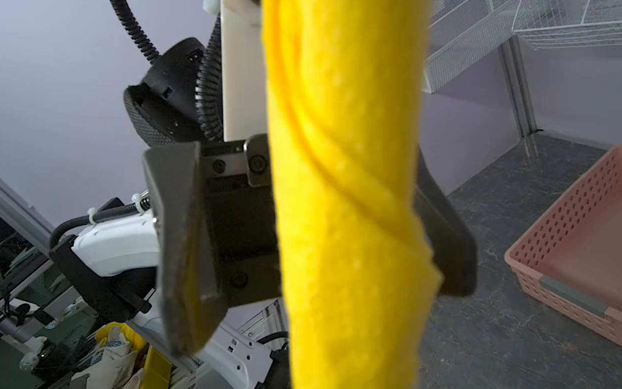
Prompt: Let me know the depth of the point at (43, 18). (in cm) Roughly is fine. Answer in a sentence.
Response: The depth of the point at (43, 18) is 58 centimeters.

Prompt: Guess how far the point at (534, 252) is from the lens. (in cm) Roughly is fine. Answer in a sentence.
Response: Looking through the camera, the point at (534, 252) is about 52 centimeters away.

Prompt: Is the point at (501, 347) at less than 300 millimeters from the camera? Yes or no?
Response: no

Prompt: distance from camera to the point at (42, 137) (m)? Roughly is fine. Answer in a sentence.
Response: The distance from the camera to the point at (42, 137) is 0.63 meters.

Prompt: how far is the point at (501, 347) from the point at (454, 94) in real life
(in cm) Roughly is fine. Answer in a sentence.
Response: A straight line from the point at (454, 94) to the point at (501, 347) would be 53 centimeters long.

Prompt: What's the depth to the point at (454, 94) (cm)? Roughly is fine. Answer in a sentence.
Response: The point at (454, 94) is at a depth of 78 centimeters.

